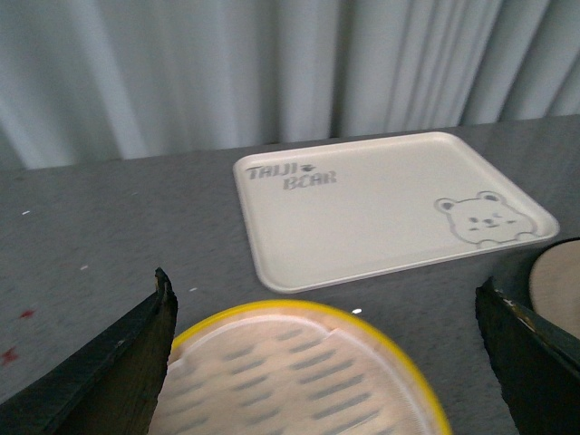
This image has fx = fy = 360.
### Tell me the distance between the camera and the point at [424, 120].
65.4 cm

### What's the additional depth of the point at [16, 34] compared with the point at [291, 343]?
15.2 cm

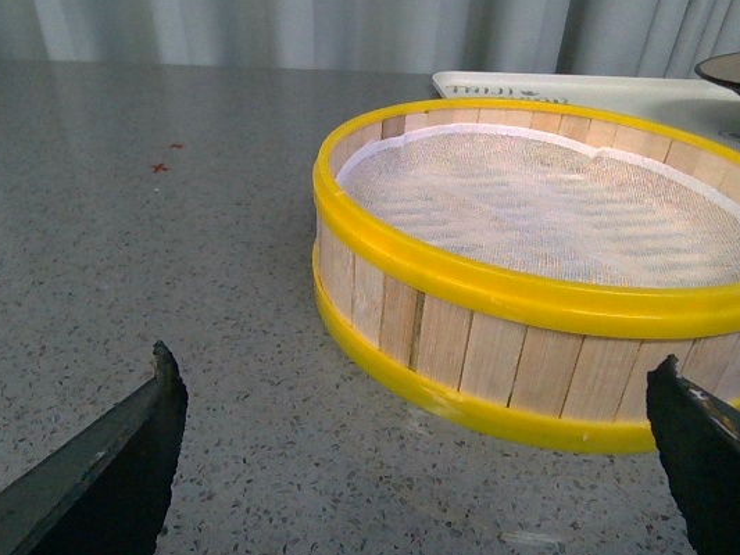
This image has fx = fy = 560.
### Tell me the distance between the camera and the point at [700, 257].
26.7 cm

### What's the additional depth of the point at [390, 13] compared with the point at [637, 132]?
35.6 cm

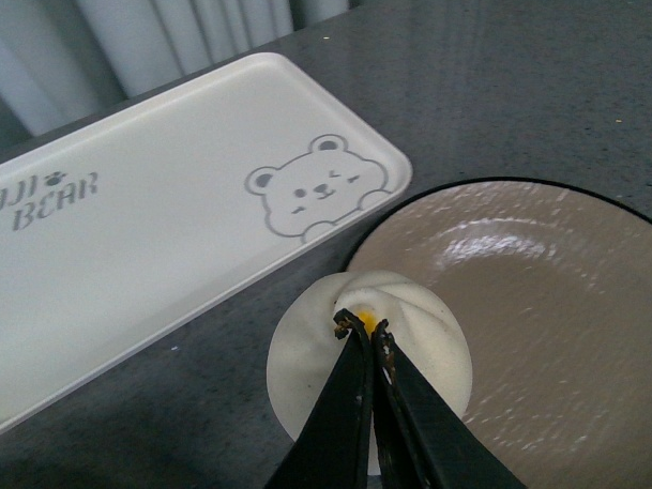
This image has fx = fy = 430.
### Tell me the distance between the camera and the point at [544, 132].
38.4 cm

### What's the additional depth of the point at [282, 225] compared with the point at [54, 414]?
8.3 cm

